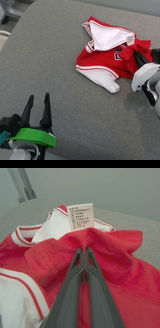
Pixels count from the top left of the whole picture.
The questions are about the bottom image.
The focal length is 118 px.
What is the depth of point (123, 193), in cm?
54.3
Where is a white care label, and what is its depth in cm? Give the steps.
Position in the image: (80, 216)
Edge pixels: (68, 219), (93, 215)
Apparent size = √((93 − 68)² + (219 − 215)²) = 25 px
Physical size ≈ 2.6 cm
Distance from the camera = focal length × physical size / apparent size = 118 × 2.6 / 25 = 12.3 cm
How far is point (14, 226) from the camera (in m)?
0.318
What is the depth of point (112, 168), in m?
0.502
